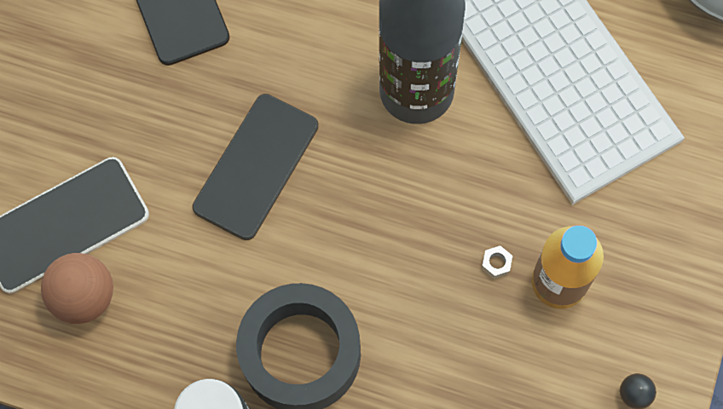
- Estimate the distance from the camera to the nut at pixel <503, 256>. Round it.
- ~126 cm
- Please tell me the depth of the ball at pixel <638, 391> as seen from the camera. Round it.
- ~119 cm
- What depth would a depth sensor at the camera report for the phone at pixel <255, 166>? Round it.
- ~129 cm
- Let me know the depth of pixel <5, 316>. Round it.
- ~126 cm
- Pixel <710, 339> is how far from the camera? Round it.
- ~124 cm
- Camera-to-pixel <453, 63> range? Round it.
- ~121 cm
